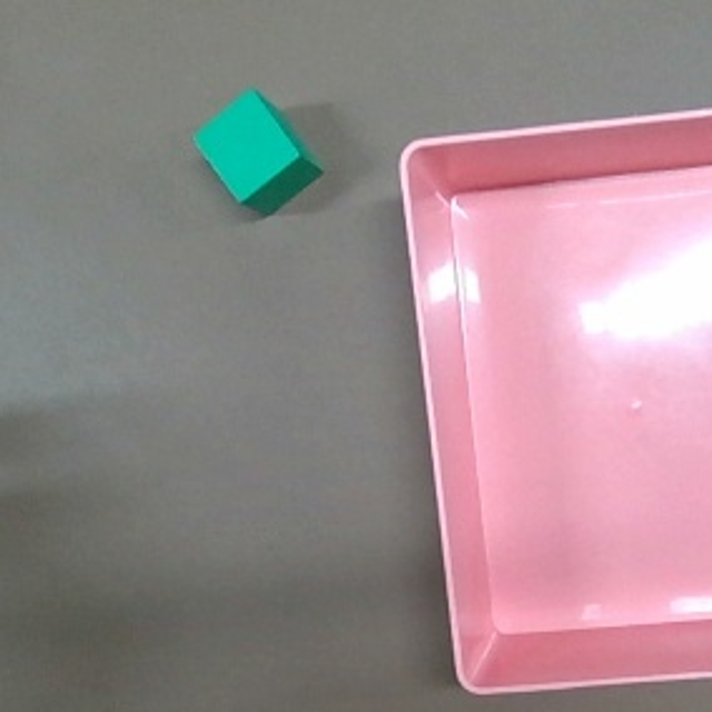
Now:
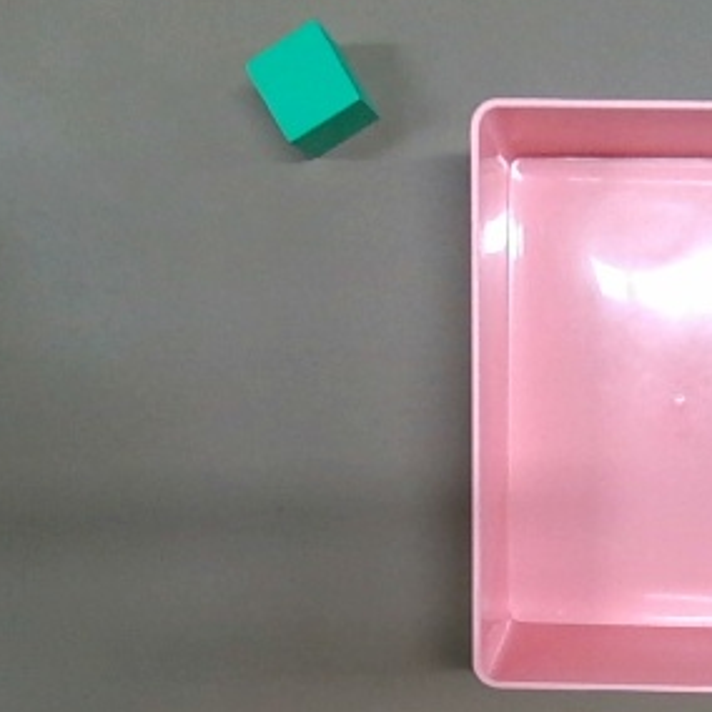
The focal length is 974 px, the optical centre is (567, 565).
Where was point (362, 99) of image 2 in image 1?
[303, 156]
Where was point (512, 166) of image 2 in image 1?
[452, 203]
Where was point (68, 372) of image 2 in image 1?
[60, 439]
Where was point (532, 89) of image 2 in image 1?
[463, 128]
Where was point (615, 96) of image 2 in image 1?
[541, 126]
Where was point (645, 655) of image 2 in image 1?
[625, 652]
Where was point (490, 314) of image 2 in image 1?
[441, 342]
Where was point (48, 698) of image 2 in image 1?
out of view
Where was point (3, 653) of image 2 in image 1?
out of view
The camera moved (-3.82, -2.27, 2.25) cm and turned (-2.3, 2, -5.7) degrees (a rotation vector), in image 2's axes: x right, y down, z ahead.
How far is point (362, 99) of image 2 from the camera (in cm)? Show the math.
Same point in image 1: (303, 156)
Lens distortion: small
Without the rotation = (303, 156) rotated by (2.3, -2, 5.7) degrees = (306, 78)
Disparity in x = 306 − 362 = -56 px
Pixels from centre = 306 − 567 = -261 px
Depth = (focal length × move right − pixels from centre × move ahead) ÷ disparity = (974 × (-3.82) − (-261) × 2.25) ÷ (-56) = (-3720.68 − (-587.25)) ÷ (-56) = -3133.43 ÷ (-56) = 56.0 cm
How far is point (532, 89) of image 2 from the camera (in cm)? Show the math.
Same point in image 1: (463, 128)
Lens distortion: small
Without the rotation = (463, 128) rotated by (2.3, -2, 5.7) degrees = (473, 68)
Disparity in x = 473 − 532 = -59 px
Pixels from centre = 473 − 567 = -94 px
Depth = (focal length × move right − pixels from centre × move ahead) ÷ disparity = (974 × (-3.82) − (-94) × 2.25) ÷ (-59) = (-3720.68 − (-211.5)) ÷ (-59) = -3509.18 ÷ (-59) = 59.5 cm
